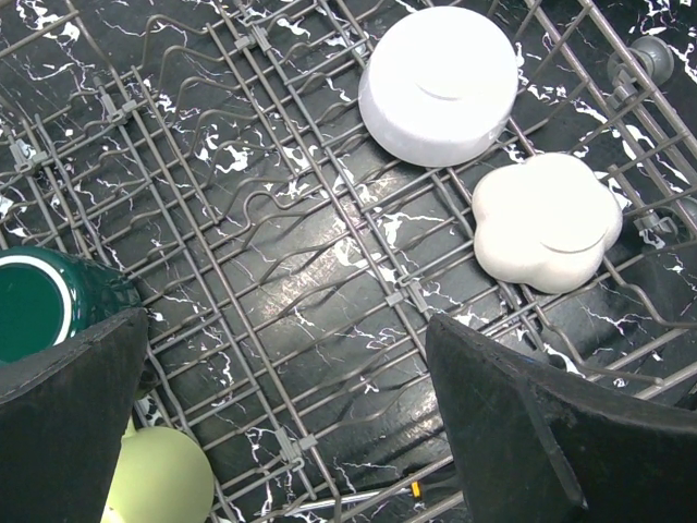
For someone looking through this camera's viewfinder, is the pale yellow-green mug seen at x=160, y=493 on their left or right?
=> left
After rotating the picture half a turn, is the dark green mug seen at x=39, y=293 on the left or right of the pale yellow-green mug seen at x=160, y=493?
=> right
If the image is read out row by row starting from the top, is the dark green mug seen at x=39, y=293 reached before the pale yellow-green mug seen at x=160, y=493?
=> yes
